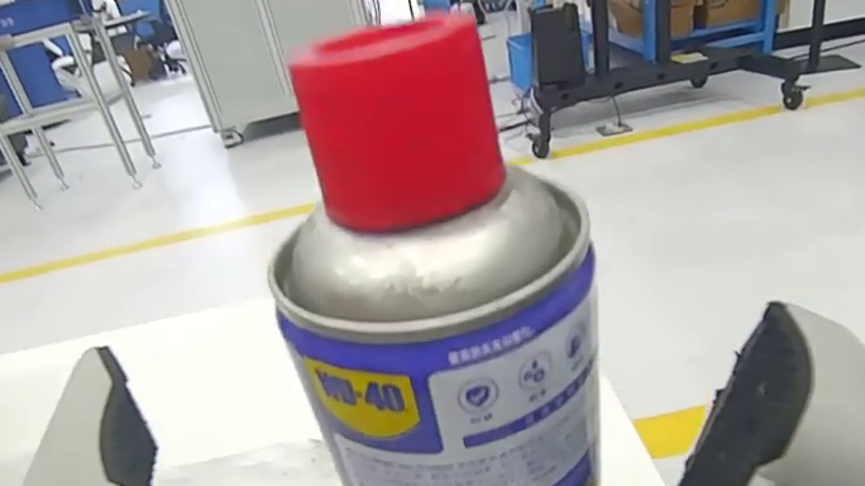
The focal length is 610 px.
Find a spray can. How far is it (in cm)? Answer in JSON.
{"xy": [434, 298], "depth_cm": 9.9}
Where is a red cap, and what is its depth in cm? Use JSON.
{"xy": [395, 108], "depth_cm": 9.3}
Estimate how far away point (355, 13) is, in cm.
323.7
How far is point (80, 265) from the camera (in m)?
2.281
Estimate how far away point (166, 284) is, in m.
1.980
